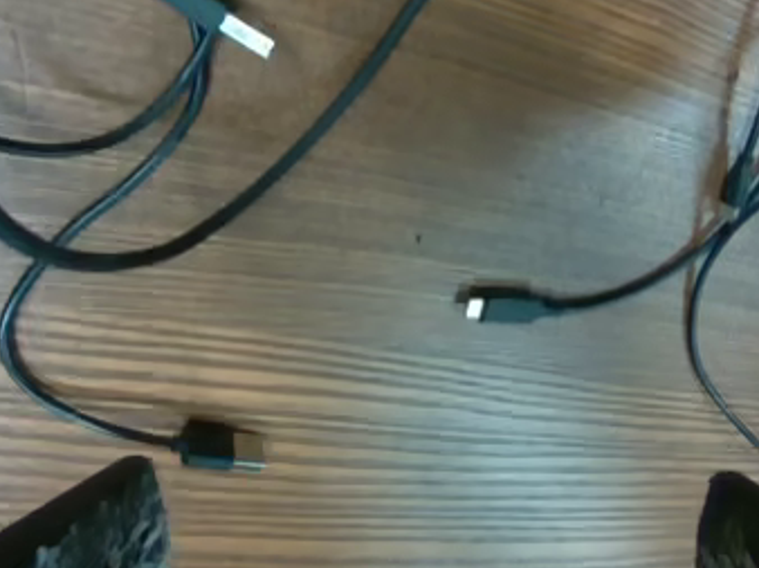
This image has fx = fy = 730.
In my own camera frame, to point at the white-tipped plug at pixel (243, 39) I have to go up.
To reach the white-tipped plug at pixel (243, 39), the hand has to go left.
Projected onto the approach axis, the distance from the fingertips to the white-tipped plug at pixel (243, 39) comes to 12.6 cm.
